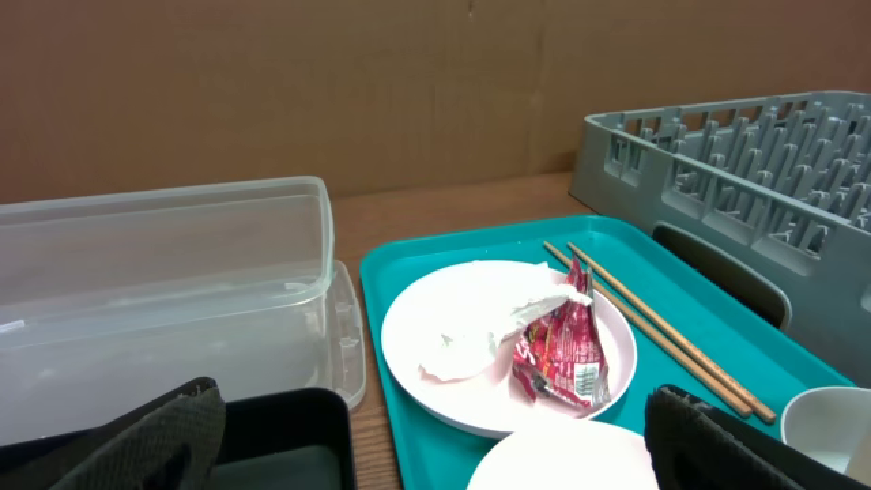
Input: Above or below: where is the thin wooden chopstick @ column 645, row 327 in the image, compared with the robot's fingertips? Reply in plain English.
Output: The thin wooden chopstick @ column 645, row 327 appears above the robot's fingertips in the image.
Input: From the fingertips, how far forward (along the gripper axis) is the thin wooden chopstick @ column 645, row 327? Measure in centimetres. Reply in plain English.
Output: Looking down the gripper's axis, the fingertips are behind the thin wooden chopstick @ column 645, row 327 by 22.1 centimetres.
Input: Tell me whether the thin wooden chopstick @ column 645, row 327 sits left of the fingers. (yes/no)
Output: no
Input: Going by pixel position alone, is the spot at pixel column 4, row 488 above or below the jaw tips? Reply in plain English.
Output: The spot at pixel column 4, row 488 appears below the jaw tips in the photo.
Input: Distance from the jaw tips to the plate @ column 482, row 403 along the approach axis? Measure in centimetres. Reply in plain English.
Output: To be level with the plate @ column 482, row 403, the gripper must still advance 14.8 centimetres.
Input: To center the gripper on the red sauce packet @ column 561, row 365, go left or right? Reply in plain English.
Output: Horizontally, the red sauce packet @ column 561, row 365 is offset from the gripper to the right.
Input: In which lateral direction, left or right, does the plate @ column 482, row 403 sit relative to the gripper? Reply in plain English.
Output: Relative to the end effector, the plate @ column 482, row 403 falls on the right.
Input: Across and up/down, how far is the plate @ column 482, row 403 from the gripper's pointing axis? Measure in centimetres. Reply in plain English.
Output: In gripper coordinates, pointing the fingers straight at the plate @ column 482, row 403 calls for a shift of 3.1 centimetres to the right and 15.1 centimetres down.
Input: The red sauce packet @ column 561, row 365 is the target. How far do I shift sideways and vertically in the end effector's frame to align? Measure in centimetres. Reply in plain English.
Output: In gripper coordinates, pointing the fingers straight at the red sauce packet @ column 561, row 365 calls for a shift of 8.5 centimetres to the right and 13.1 centimetres down.
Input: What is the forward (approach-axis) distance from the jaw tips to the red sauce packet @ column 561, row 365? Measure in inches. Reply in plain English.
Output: The approach-axis offset between the TCP and the red sauce packet @ column 561, row 365 is 6.4 inches.
